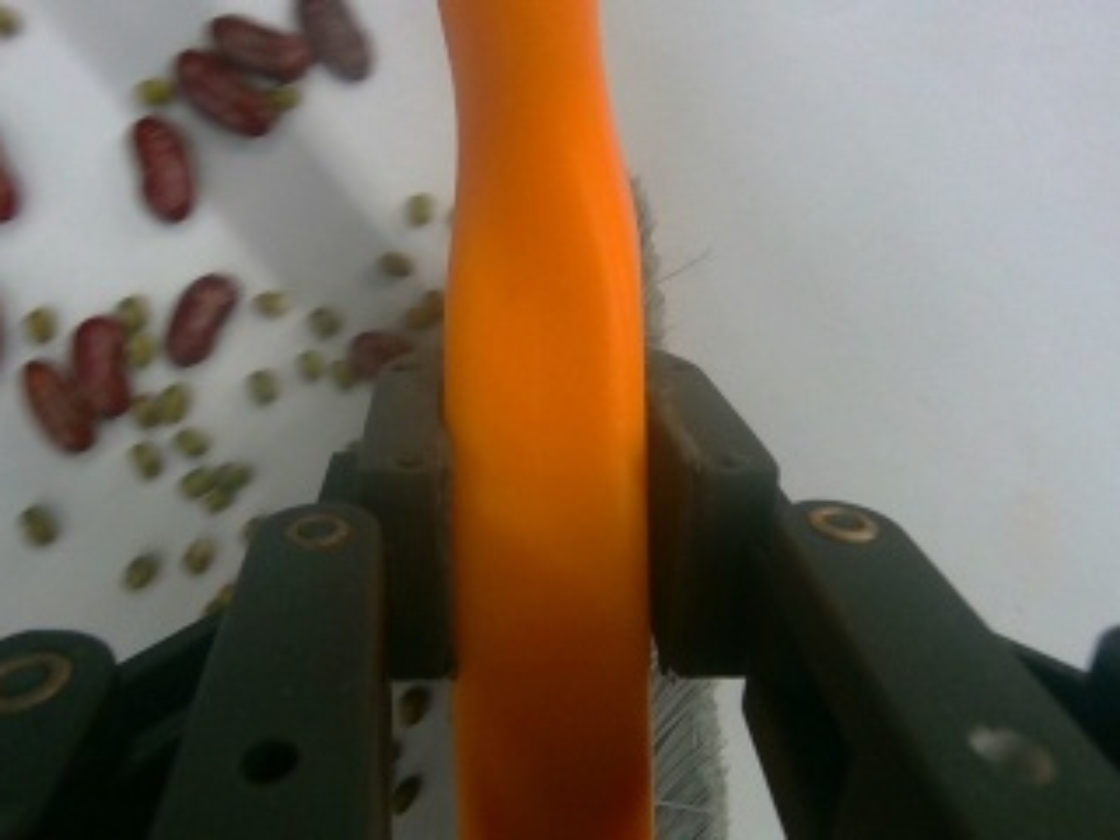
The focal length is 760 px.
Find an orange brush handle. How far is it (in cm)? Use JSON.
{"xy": [544, 341], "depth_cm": 7.0}
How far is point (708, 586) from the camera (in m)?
0.072
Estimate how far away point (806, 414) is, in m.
0.154
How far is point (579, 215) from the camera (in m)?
0.069
